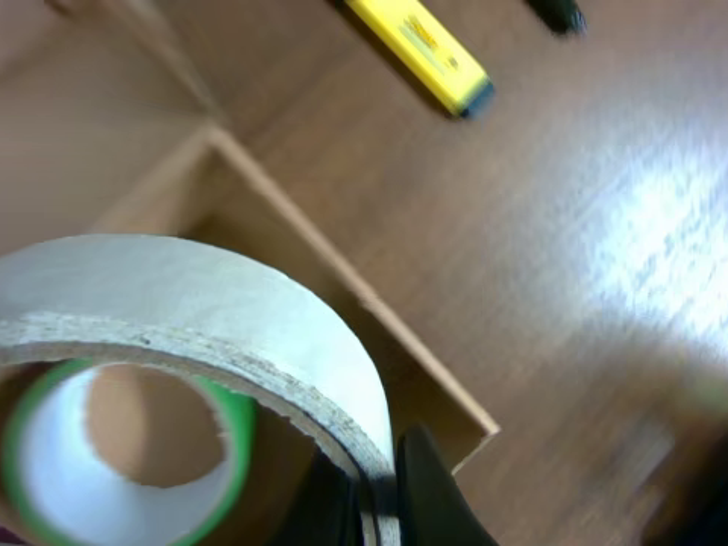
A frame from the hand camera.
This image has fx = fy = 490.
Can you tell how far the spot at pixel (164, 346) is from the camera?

about 6.4 centimetres

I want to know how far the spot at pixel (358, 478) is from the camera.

about 7.6 centimetres

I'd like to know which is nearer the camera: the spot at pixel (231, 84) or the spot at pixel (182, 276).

the spot at pixel (182, 276)

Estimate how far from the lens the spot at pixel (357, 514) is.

about 7.7 centimetres

